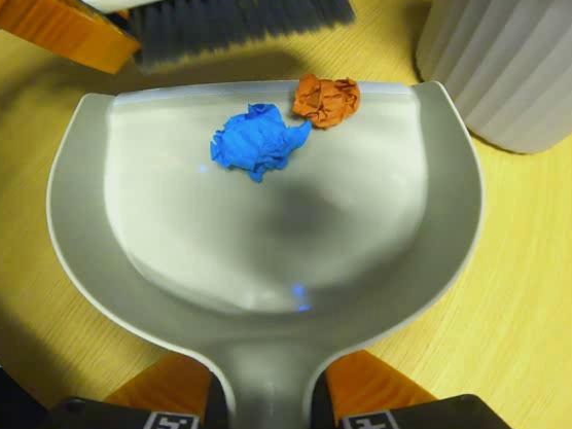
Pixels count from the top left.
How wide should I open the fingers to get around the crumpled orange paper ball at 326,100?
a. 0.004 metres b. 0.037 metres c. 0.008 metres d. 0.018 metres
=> b
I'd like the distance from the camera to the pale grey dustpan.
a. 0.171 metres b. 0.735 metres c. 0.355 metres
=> a
